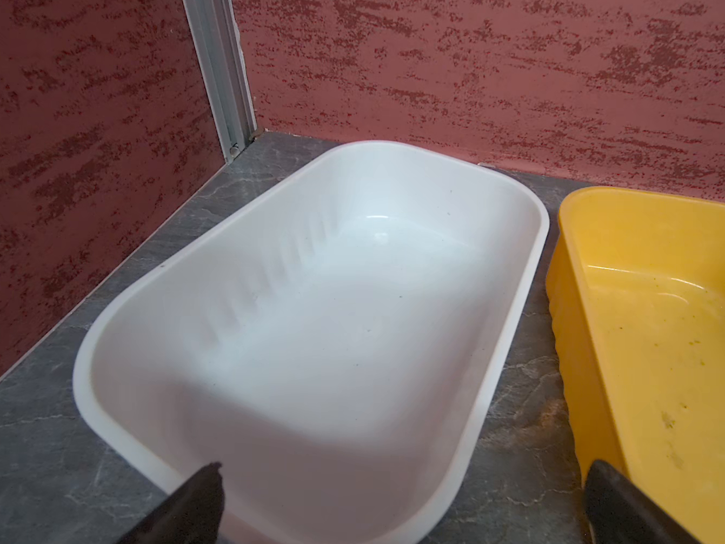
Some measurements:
Question: For this image, determine the depth of pixel 94,410. Give it in meters. Round it. Just the number.
Answer: 0.14

Question: For this image, determine the depth of pixel 192,365. Give it in meters. Round it. Just the number.
Answer: 0.21

Question: For this image, determine the depth of pixel 649,369. Give it in meters. Round it. Just the number.
Answer: 0.21

Question: For this image, determine the depth of pixel 563,47. Give it in meters. Round it. Just the number.
Answer: 0.33

Question: For this image, determine the depth of pixel 13,274. Give it in meters. Round it. Just the number.
Answer: 0.28

Question: For this image, determine the depth of pixel 658,522. Give it in meters. Round it. Just the number.
Answer: 0.06

Question: Tell me the distance between pixel 192,365 and pixel 589,106. Give it in meters. Round it. Just the number.
Answer: 0.42

Question: Compute the norm of the vector from pixel 658,522 to pixel 94,410. Give it in meters. Round it. Just the number.
Answer: 0.17

